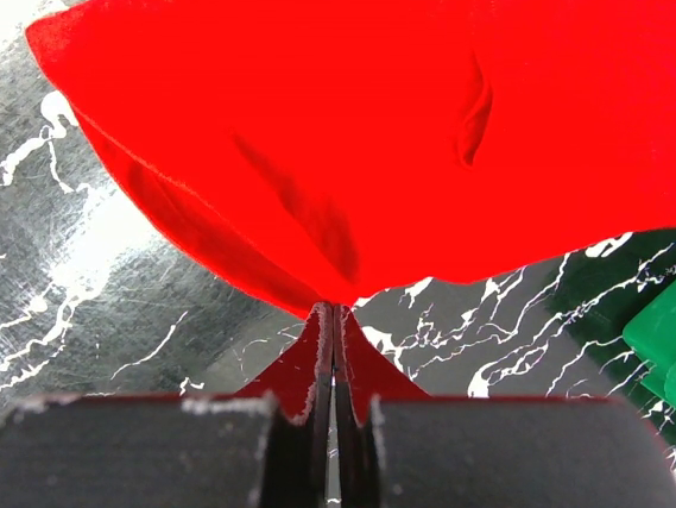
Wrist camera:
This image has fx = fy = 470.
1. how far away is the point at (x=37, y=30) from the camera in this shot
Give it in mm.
176 mm
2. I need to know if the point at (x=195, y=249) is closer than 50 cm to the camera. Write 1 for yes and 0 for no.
1
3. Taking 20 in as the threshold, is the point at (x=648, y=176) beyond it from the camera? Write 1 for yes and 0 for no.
0
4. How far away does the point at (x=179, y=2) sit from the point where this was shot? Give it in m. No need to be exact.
0.18 m
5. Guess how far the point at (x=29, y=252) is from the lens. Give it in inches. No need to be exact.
8 in
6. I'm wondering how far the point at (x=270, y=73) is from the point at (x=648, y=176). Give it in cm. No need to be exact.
20 cm
